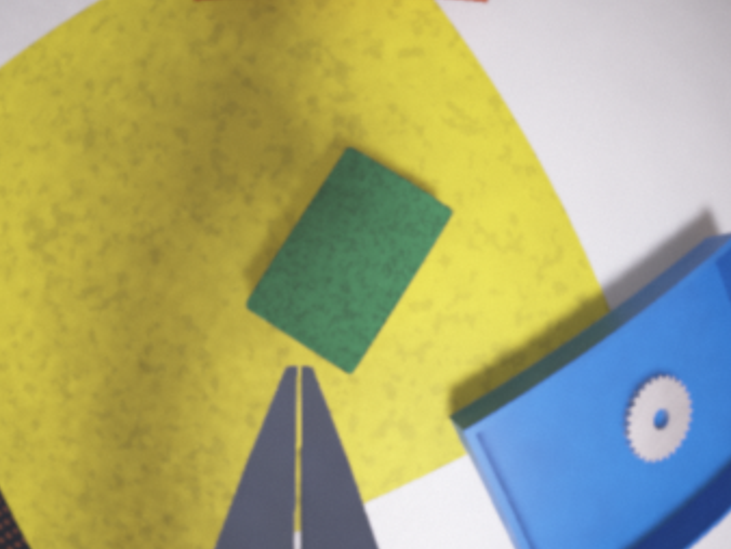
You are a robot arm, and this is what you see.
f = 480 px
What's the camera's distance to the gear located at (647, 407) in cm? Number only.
25.2

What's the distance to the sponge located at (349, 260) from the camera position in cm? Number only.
22.9

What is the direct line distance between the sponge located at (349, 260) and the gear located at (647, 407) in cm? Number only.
20.2

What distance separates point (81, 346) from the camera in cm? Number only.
24.7

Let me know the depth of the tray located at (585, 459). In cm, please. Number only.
25.5

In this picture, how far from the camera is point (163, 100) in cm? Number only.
26.4

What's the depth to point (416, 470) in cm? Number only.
25.2

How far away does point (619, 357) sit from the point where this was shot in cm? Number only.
26.1

